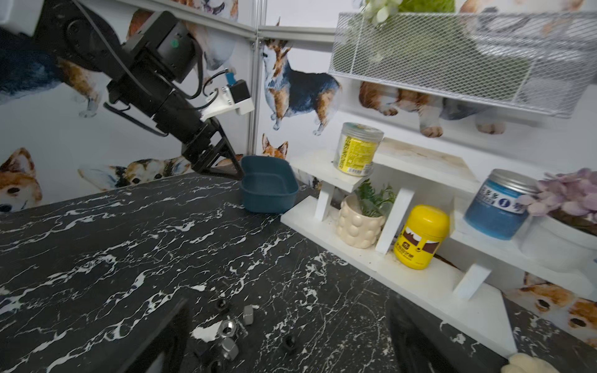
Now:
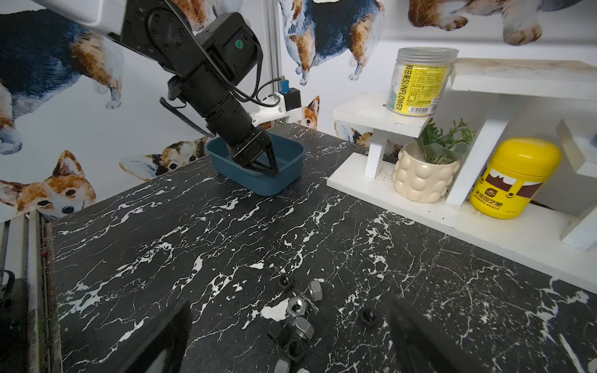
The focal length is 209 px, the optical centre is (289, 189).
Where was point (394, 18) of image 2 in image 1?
[349, 97]
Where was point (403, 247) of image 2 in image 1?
[334, 284]
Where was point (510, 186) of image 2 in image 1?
[418, 242]
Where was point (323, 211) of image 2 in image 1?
[272, 244]
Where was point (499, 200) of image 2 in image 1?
[411, 252]
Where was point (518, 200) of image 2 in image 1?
[423, 254]
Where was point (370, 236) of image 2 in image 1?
[308, 271]
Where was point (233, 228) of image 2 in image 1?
[183, 249]
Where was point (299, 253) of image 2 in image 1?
[242, 279]
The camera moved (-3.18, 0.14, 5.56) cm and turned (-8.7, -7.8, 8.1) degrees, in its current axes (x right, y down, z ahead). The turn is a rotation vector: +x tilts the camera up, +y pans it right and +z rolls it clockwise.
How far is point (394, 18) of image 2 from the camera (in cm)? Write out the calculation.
In image 1: (349, 97)
Lens distortion: small, but non-square pixels can throw off triangulation
Depth ≈ 46.9 cm
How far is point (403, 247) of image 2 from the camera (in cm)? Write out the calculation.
In image 1: (334, 284)
Lens distortion: small, but non-square pixels can throw off triangulation
Depth ≈ 35.2 cm
